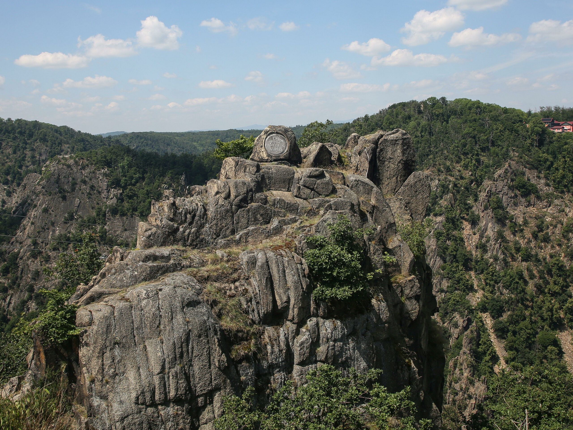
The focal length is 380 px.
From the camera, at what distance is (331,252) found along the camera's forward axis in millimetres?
17625

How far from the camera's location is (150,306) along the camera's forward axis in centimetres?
1400

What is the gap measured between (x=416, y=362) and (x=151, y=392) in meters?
14.8

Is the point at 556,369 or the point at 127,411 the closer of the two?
the point at 127,411

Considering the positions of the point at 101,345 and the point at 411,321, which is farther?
the point at 411,321

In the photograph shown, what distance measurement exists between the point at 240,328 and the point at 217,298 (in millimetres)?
1609

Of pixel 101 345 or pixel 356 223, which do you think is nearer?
pixel 101 345

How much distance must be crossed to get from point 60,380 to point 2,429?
283cm

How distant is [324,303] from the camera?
1773 centimetres

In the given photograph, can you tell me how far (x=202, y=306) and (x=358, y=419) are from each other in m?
7.04

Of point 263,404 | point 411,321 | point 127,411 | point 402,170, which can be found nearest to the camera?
point 127,411

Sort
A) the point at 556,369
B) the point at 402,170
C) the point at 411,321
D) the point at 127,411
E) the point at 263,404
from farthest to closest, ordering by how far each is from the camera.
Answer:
the point at 402,170
the point at 411,321
the point at 556,369
the point at 263,404
the point at 127,411

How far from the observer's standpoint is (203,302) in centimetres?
1509

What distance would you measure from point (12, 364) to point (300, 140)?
30.2m

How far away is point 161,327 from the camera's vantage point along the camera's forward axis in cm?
1383

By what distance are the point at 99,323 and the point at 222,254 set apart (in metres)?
6.38

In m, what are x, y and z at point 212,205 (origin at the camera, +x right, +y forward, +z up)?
(-4.02, 20.53, 0.53)

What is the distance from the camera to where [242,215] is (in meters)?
20.9

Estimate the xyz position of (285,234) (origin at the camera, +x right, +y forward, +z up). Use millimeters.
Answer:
(-67, 20578, -1057)

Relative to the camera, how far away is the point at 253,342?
1567 centimetres

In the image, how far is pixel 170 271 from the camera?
16.8 m

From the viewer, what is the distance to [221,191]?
2123 centimetres

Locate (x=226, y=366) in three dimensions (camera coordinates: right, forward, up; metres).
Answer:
(-2.28, 14.30, -5.75)
